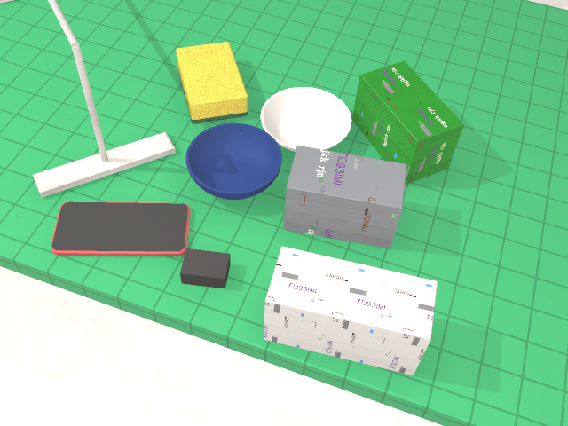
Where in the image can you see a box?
(350, 311)

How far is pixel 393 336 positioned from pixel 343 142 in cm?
30.8

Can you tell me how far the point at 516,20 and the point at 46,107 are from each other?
695 mm

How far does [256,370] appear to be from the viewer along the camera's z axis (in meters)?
1.32

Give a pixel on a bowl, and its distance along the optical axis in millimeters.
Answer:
[305,118], 814 millimeters

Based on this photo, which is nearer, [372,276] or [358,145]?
[372,276]

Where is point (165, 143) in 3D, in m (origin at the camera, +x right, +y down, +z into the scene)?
(-0.142, -0.083, 0.766)

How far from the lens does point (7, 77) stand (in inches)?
33.11

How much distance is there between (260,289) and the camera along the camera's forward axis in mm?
662

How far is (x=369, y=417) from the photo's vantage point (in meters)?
1.26

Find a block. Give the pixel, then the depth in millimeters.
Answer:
(205,268), 651 millimeters

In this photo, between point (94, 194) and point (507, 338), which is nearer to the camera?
point (507, 338)

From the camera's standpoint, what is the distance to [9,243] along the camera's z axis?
68.3 cm

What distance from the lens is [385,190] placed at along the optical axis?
0.66 m

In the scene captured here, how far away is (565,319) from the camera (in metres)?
0.66

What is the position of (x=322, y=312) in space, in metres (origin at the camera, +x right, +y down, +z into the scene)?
(0.034, 0.088, 0.561)

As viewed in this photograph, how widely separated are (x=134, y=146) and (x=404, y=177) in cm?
32.0

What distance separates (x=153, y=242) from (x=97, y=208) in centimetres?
8.1

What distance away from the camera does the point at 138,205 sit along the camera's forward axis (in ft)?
2.33

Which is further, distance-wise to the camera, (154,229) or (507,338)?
(154,229)

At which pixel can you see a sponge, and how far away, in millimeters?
[211,82], 801 millimeters
